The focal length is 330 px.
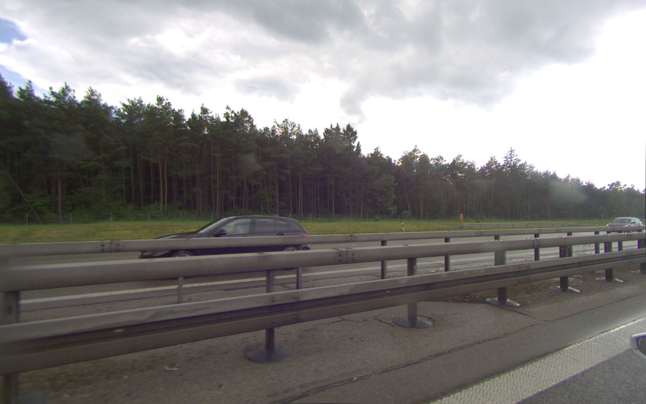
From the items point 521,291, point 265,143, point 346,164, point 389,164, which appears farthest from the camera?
point 389,164

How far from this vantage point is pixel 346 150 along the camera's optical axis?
5433cm

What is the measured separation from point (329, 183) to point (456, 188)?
27.2 meters

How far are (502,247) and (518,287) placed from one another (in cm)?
142

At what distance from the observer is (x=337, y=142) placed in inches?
2137

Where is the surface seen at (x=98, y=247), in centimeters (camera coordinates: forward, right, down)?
(445, -306, 56)

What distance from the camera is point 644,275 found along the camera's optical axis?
758 cm

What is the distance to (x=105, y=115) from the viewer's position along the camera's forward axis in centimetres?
3689

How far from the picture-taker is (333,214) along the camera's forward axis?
55.6 metres

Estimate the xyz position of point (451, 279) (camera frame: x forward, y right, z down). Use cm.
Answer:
(432, 164, 94)

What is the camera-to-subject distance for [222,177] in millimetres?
49493

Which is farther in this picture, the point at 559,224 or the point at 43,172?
the point at 43,172

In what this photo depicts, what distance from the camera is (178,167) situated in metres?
41.4

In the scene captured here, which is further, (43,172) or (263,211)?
(263,211)

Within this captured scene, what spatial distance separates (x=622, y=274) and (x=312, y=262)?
8042mm

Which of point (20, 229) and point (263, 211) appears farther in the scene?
point (263, 211)

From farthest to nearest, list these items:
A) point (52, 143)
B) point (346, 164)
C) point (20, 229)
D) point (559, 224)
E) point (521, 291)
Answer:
point (346, 164), point (52, 143), point (20, 229), point (559, 224), point (521, 291)

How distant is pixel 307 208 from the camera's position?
5913 cm

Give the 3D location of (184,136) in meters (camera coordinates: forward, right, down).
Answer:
(40.84, -17.43, -8.01)

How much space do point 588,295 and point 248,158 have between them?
1628 inches

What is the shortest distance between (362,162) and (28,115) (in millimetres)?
43616

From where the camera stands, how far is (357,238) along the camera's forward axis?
6.73 meters

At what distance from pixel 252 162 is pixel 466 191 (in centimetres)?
4598
